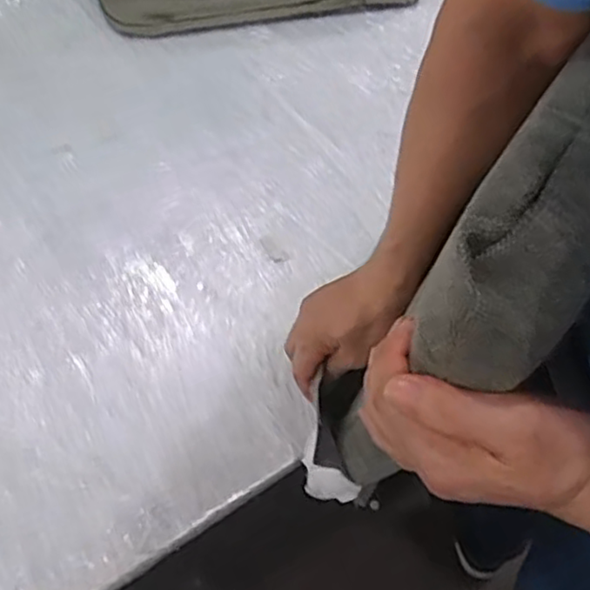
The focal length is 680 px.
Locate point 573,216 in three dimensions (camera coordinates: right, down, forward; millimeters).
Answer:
(131, -37, 319)

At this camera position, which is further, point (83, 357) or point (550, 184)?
point (83, 357)

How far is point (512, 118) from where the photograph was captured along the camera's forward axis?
1.462 ft

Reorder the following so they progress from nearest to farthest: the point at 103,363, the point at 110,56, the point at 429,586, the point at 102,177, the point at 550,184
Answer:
the point at 550,184 → the point at 103,363 → the point at 102,177 → the point at 110,56 → the point at 429,586

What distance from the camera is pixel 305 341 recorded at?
58.2cm

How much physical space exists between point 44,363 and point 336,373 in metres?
0.347

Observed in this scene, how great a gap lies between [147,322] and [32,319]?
0.432ft

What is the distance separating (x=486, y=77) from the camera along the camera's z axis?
0.425 metres

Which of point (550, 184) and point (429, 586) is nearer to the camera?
point (550, 184)

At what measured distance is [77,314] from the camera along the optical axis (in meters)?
0.775

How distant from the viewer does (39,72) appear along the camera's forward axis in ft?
3.128

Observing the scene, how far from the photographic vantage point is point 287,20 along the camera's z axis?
0.979m

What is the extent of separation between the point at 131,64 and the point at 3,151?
0.222 meters

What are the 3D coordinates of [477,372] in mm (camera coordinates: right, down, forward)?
(88, 37, 331)

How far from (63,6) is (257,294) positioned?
58.9 cm

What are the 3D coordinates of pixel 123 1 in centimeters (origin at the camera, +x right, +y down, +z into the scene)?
(-25.4, -43.3, 97.2)

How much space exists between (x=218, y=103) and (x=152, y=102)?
0.308 ft

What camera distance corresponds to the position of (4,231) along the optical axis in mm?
827

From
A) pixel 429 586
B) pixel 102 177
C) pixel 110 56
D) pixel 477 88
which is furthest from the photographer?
pixel 429 586

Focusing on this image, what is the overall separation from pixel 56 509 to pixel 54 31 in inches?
26.78

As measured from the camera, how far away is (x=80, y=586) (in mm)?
663

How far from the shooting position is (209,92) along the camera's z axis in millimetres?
925

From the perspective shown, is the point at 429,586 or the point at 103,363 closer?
the point at 103,363
